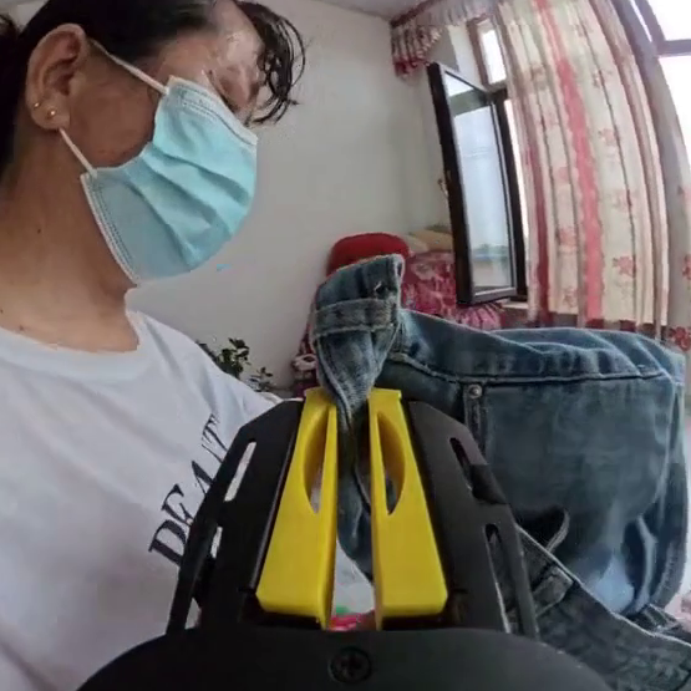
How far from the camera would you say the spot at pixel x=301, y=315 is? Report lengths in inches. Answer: About 83 inches.
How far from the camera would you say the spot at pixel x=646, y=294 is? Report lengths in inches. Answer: About 55 inches.
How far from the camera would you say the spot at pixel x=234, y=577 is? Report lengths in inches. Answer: About 2 inches.
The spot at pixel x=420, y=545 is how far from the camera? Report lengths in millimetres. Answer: About 63 millimetres.
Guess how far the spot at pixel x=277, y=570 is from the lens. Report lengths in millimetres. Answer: About 59 millimetres.
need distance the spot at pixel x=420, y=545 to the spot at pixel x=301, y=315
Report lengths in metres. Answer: About 2.08 metres.
